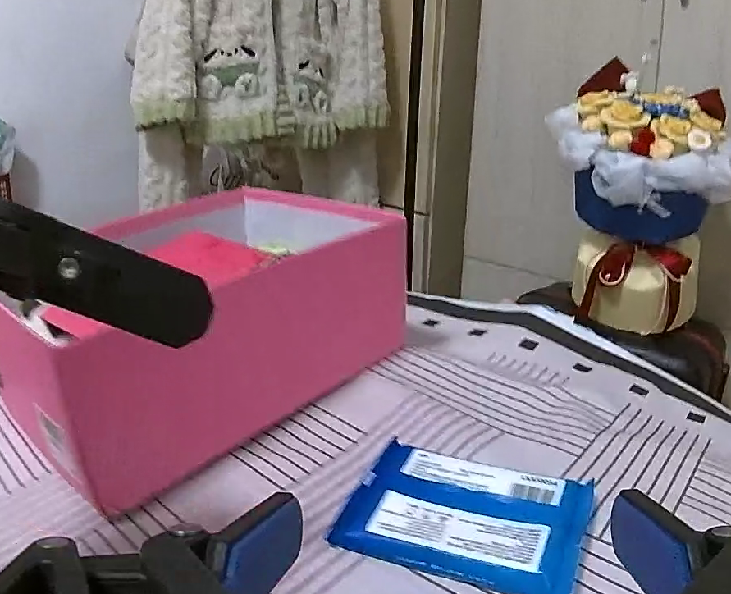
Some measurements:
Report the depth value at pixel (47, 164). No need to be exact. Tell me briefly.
Looking through the camera, pixel (47, 164) is about 150 cm away.

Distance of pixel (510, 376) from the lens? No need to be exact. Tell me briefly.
The distance between the lens and pixel (510, 376) is 47 cm.

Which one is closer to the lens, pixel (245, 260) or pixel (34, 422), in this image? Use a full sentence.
For pixel (245, 260) versus pixel (34, 422), closer to the camera is pixel (34, 422).

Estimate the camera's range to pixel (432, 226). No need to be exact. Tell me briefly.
The scene depth at pixel (432, 226) is 141 cm.

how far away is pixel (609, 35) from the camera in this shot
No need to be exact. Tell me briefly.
The camera is separated from pixel (609, 35) by 93 cm.

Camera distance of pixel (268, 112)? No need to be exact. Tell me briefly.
The camera sees pixel (268, 112) at a depth of 118 cm.

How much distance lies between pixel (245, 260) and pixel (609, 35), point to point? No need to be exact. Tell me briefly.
The 3D distance between pixel (245, 260) and pixel (609, 35) comes to 79 cm.

